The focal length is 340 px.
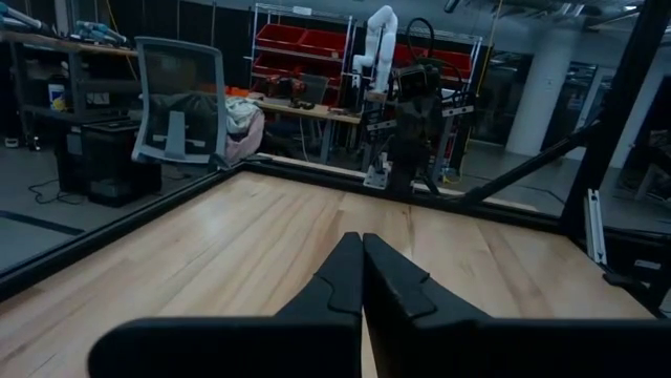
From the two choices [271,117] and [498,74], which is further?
[498,74]

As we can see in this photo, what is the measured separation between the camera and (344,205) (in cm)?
68.2

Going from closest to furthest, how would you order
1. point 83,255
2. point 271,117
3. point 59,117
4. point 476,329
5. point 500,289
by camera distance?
point 476,329 → point 83,255 → point 500,289 → point 59,117 → point 271,117

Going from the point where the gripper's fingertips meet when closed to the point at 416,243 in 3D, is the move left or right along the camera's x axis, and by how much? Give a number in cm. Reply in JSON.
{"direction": "right", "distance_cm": 12.0}

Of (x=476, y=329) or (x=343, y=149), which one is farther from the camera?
(x=343, y=149)

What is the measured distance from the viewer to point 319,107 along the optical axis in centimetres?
300.9

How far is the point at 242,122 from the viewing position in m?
1.947

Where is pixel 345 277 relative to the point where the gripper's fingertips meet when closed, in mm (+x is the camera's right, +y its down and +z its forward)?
(-9, -1, -35)

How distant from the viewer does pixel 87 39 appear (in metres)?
3.096

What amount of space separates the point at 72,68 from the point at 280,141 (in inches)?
70.05

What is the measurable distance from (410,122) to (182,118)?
1.689 m

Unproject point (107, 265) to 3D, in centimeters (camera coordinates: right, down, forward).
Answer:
(-26.7, 8.4, 39.0)

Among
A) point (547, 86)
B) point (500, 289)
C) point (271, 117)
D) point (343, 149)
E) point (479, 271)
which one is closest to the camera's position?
point (500, 289)

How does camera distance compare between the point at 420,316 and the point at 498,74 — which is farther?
the point at 498,74

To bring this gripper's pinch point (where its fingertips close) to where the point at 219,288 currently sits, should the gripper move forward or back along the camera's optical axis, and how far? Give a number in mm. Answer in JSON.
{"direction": "forward", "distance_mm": 271}

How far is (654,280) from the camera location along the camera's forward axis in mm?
693

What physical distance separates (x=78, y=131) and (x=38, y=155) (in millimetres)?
1099

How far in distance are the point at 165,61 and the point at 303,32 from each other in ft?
6.836

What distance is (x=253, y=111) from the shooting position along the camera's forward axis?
199.5 centimetres

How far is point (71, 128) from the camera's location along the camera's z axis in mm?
2173

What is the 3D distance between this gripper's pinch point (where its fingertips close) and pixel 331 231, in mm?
454

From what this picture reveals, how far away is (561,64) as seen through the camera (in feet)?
13.577

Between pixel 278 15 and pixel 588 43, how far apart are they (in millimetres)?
3747

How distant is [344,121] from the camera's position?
2.709 m

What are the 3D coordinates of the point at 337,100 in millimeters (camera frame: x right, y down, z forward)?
(-11, -911, 3356)

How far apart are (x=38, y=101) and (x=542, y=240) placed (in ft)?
12.364

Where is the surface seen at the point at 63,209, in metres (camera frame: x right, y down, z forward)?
(-1.706, 0.104, 2.085)
